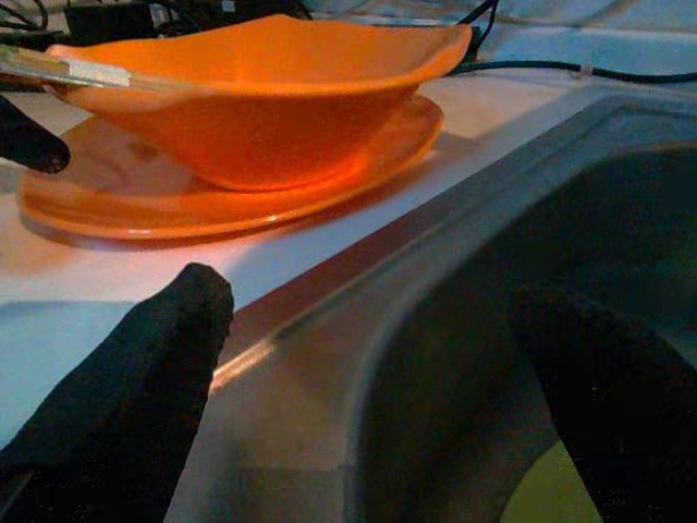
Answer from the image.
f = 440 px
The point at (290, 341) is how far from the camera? 0.14 meters.
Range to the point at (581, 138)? 0.27 meters.
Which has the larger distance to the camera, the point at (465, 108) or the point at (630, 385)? The point at (465, 108).
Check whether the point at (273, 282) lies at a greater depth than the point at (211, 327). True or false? True.
